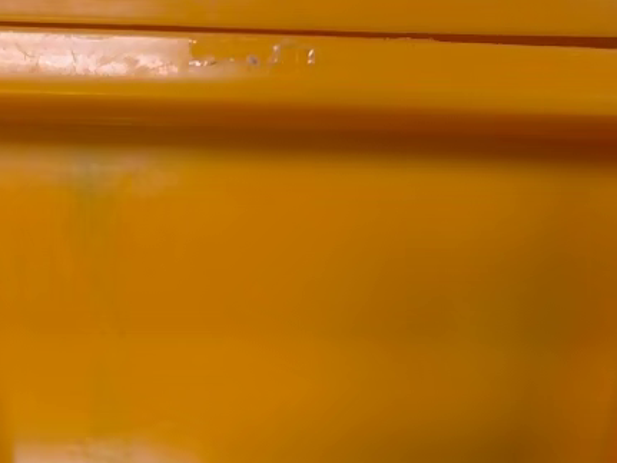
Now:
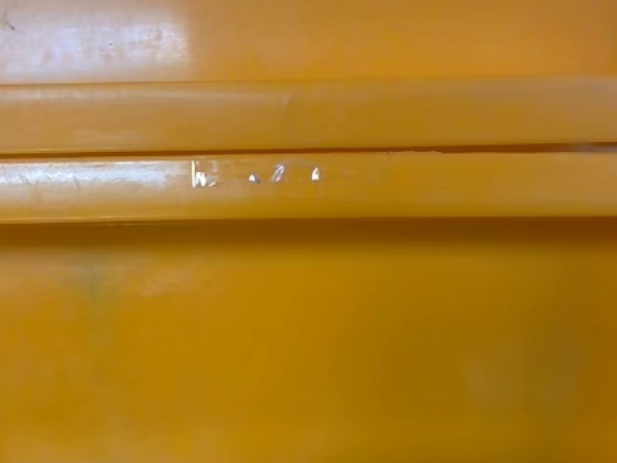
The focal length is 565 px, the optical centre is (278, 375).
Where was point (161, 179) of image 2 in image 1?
[158, 56]
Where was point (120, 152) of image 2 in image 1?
[119, 25]
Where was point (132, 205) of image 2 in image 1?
[129, 82]
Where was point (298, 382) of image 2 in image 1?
[289, 294]
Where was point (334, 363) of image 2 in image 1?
[325, 277]
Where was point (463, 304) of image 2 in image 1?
[455, 222]
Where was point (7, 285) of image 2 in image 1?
[4, 183]
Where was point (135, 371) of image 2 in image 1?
[129, 277]
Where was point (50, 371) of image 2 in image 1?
[46, 274]
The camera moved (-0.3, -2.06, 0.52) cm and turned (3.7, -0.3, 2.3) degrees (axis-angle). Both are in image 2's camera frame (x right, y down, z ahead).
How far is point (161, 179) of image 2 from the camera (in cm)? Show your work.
In image 1: (158, 56)
Lens distortion: small
Corrected for the turn = (158, 56) rotated by (-3.7, 0.3, -2.3) degrees = (153, 108)
Disparity in y = 108 - 179 = -71 px
Pixels from centre = 108 - 375 = -267 px
Depth = (focal length × move down - pixels from centre × move ahead) / disparity = (565 × (-2.06) - (-267) × 0.52) / (-71) = (-1163.9 - (-138.84)) / (-71) = -1025.06 / (-71) = 14.4 cm
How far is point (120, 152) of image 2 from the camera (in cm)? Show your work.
In image 1: (119, 25)
Lens distortion: small
Corrected for the turn = (119, 25) rotated by (-3.7, 0.3, -2.3) degrees = (115, 80)
Disparity in y = 80 - 152 = -72 px
Pixels from centre = 80 - 375 = -295 px
Depth = (focal length × move down - pixels from centre × move ahead) / disparity = (565 × (-2.06) - (-295) × 0.52) / (-72) = (-1163.9 - (-153.4)) / (-72) = -1010.5 / (-72) = 14.0 cm
